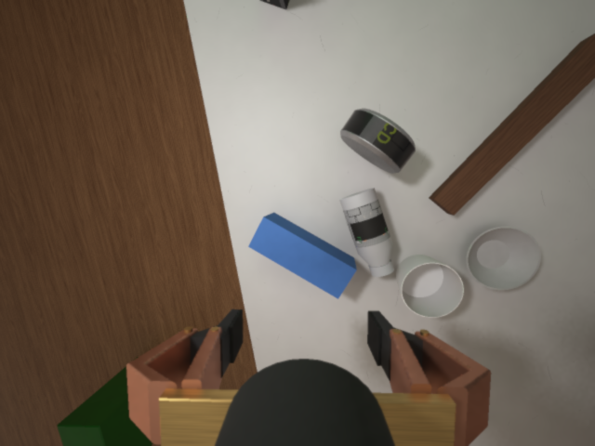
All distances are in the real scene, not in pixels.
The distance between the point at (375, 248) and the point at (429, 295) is 0.118 metres.
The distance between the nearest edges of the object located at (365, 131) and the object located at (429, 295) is 0.112 metres.
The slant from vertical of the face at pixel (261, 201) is 90 deg.
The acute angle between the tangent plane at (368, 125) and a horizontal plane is 24 deg.
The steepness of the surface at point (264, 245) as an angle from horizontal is 0 deg.
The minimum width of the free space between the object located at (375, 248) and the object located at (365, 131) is 0.025 metres.
